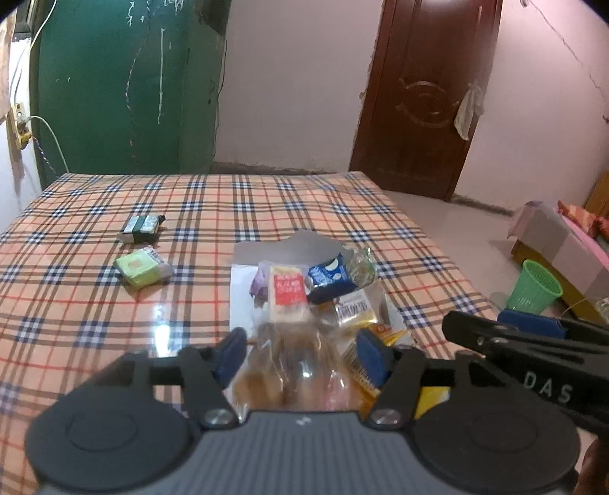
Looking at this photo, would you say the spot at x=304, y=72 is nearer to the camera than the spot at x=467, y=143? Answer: yes
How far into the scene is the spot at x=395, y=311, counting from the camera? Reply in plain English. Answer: 28.5 cm.
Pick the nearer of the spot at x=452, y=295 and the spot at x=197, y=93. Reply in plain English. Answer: It looks like the spot at x=452, y=295 is nearer.
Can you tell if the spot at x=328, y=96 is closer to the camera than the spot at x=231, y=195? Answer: no
